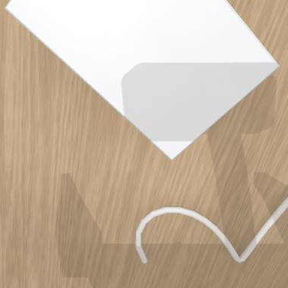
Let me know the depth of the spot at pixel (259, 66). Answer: 10.9 cm.
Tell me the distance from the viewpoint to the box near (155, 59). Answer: 10.7 cm.
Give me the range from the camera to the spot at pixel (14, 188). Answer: 18.4 cm.
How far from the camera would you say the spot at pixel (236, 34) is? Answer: 10.4 cm.
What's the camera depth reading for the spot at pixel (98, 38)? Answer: 10.4 cm.
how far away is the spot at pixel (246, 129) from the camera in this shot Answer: 17.0 cm.
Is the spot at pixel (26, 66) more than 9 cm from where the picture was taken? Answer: Yes.
